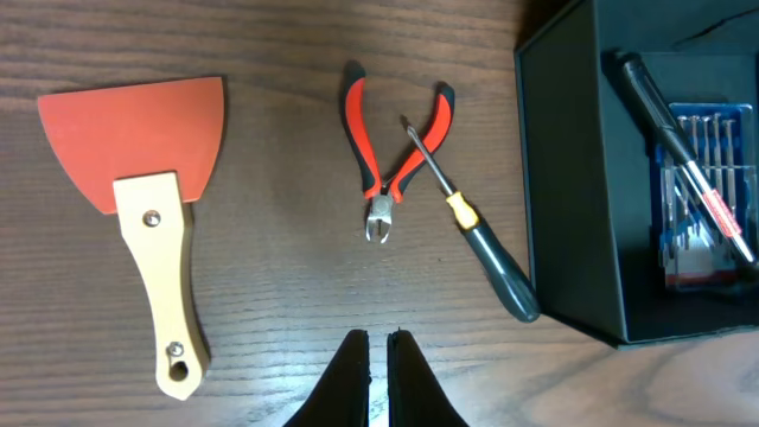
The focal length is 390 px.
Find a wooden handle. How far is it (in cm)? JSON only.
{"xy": [154, 214], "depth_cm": 22.0}
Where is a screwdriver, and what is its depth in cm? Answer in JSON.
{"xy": [510, 282], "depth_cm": 24.3}
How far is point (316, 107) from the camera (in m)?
0.251
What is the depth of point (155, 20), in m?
0.238
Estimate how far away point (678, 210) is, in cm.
27.4
